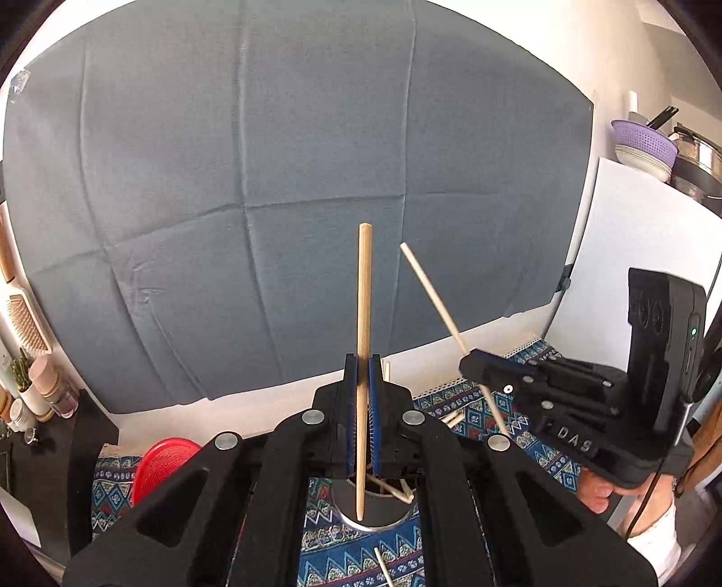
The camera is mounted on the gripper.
In camera coordinates, pixel 412,165 has a depth of 338 mm.
Seen from the camera, of pixel 404,475 and pixel 327,84 the further one is pixel 327,84.
The camera is separated from pixel 200,162 by 240 mm.
Of pixel 211,281 and pixel 141,176, the more remote from the camera is pixel 211,281.
The distance between the camera and pixel 365,516 comes out to 225 mm.
Straight-line distance, pixel 404,475 to pixel 365,516: 243 mm.
